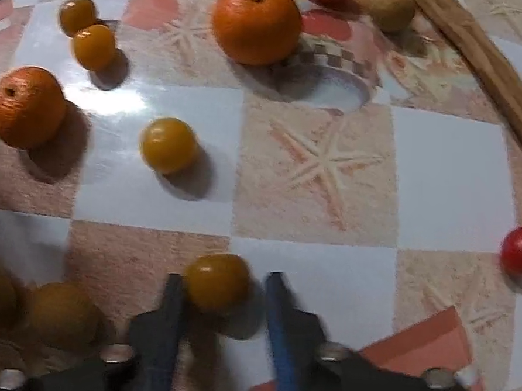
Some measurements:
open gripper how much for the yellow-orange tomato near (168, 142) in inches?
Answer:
0.8 in.
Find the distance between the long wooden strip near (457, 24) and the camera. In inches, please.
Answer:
5.6 in.
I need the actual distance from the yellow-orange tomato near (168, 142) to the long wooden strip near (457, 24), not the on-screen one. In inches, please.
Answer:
6.3 in.
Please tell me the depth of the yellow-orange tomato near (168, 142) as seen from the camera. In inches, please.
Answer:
5.0 in.
